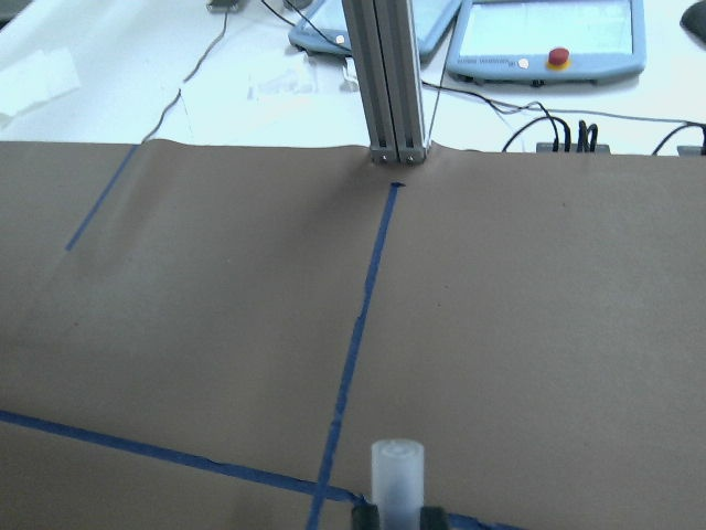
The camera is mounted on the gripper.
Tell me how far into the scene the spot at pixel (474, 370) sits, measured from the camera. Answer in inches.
17.9in.
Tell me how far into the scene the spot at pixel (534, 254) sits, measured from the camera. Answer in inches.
20.1in.
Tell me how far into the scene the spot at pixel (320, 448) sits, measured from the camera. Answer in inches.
17.3in.
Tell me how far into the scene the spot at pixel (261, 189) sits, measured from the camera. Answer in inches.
25.4in.
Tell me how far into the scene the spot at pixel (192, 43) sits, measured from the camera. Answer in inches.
43.4in.
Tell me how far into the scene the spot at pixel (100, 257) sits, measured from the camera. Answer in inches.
24.8in.
